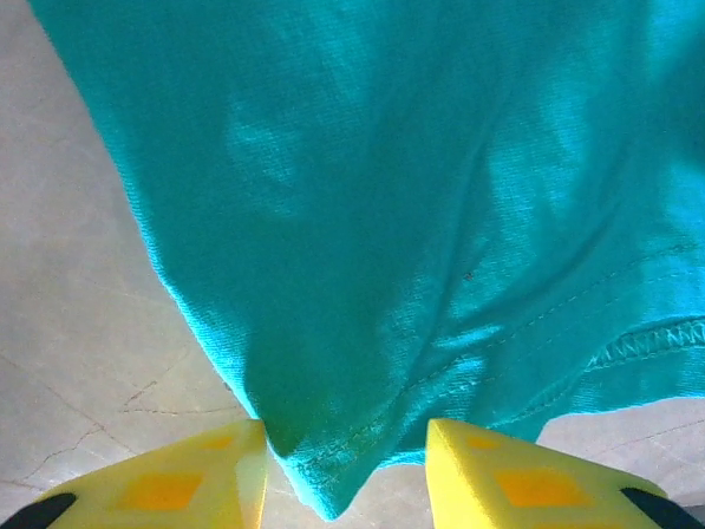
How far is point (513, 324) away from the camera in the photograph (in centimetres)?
9.8

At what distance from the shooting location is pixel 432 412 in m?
0.100

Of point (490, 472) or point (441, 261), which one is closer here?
point (490, 472)

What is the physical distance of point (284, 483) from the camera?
0.107 meters

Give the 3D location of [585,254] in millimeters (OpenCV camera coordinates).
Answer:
(48, -2, 97)

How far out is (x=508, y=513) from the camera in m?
0.058

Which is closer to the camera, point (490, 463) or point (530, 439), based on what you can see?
point (490, 463)

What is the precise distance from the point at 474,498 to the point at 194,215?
61 millimetres

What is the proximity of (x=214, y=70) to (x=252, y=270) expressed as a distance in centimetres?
3.3

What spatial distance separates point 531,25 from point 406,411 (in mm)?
78

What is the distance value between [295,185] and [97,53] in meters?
0.035

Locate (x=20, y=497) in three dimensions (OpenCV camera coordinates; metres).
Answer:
(-0.070, 0.049, 0.095)

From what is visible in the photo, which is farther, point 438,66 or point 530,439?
point 530,439

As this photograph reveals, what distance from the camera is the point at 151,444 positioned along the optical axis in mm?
96

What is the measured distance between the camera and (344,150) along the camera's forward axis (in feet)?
0.260

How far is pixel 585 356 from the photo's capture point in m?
0.103

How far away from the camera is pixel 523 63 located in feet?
0.267

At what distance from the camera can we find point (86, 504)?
0.060m

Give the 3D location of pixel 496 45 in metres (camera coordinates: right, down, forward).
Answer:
(0.025, -0.037, 0.080)

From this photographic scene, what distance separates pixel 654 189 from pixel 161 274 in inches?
3.87

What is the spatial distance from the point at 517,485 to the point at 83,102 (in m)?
0.086
